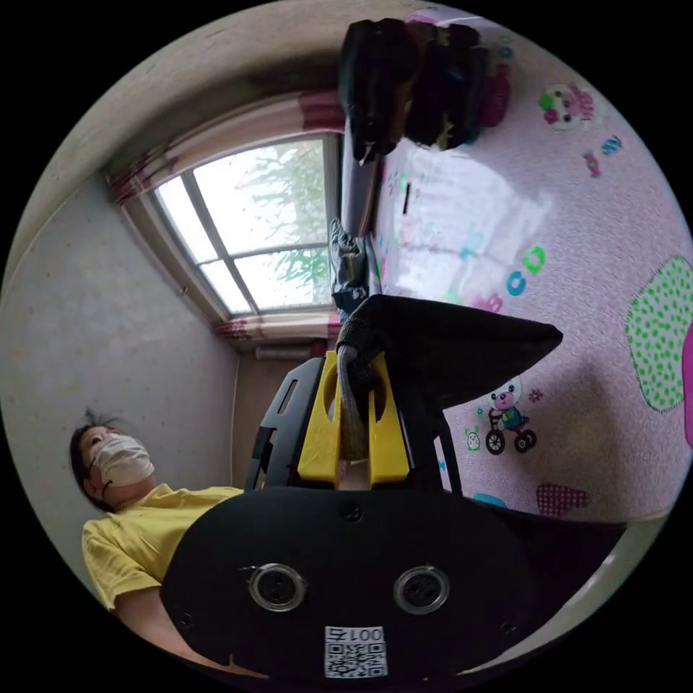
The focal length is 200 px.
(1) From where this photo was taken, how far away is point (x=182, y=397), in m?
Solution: 1.841 m.
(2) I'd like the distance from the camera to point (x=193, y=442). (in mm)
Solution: 1874 mm.
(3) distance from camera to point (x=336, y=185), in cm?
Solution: 133.3 cm.
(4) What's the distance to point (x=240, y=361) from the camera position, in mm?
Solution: 3239 mm.
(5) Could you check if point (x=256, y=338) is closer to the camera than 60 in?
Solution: No.
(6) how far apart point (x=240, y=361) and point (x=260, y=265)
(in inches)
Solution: 73.0 in.
